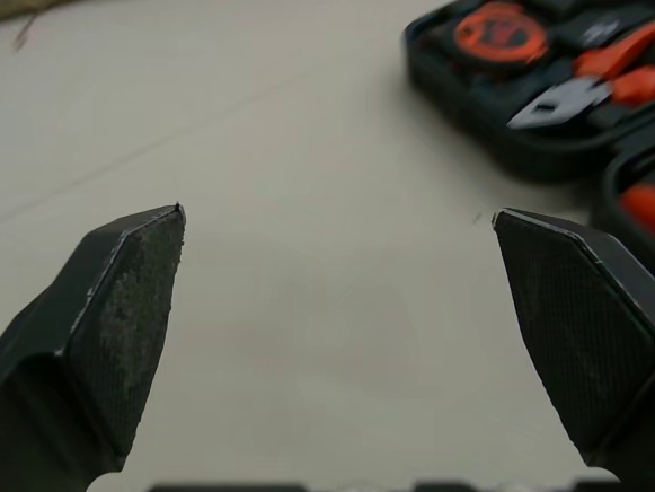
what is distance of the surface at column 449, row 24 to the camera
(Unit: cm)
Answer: Around 24.7 cm.
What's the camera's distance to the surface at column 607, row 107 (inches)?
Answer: Around 7.6 in.
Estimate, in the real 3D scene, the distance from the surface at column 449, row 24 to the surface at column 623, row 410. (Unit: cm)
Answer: Around 24.0 cm.
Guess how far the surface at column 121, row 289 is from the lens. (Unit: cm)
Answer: Around 6.5 cm.
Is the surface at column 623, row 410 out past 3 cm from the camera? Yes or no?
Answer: Yes.
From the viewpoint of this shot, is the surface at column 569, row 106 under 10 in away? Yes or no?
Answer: Yes.
